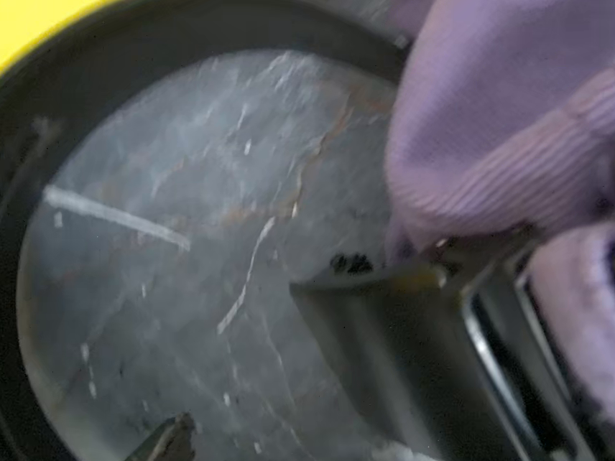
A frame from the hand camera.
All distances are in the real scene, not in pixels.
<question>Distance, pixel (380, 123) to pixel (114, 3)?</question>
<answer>7.4cm.</answer>
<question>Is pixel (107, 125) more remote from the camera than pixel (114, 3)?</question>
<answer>Yes.</answer>
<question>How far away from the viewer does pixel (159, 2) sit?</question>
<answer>12.7cm.</answer>
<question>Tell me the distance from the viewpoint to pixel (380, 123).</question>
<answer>13.4cm.</answer>
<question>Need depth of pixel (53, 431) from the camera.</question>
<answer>15.0cm.</answer>
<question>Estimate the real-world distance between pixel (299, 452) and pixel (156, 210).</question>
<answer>7.4cm.</answer>
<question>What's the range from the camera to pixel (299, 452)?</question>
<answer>14.0cm.</answer>
